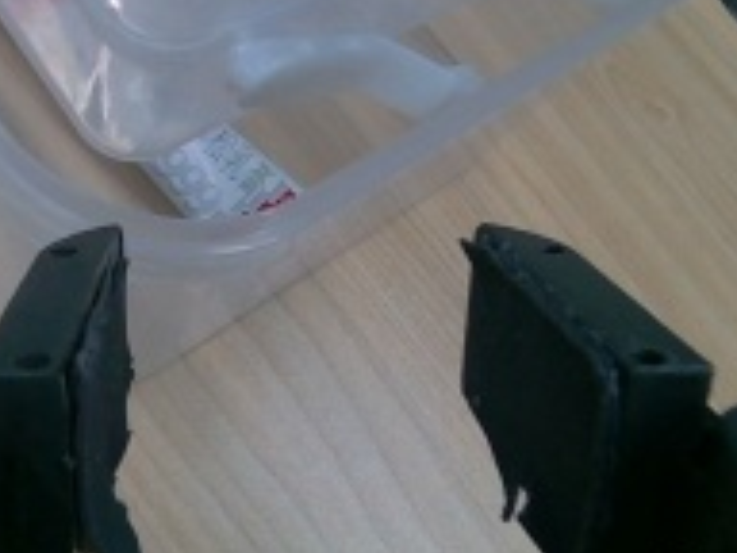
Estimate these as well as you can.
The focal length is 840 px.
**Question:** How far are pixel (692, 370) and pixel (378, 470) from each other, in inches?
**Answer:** approx. 6.2 in

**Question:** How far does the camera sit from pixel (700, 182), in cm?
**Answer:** approx. 31.5 cm

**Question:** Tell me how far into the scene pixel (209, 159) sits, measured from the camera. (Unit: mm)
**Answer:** approx. 228 mm

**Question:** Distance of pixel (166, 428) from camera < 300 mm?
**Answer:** yes

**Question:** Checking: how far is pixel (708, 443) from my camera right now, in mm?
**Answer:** approx. 76 mm

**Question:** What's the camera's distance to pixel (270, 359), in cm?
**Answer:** approx. 22.3 cm

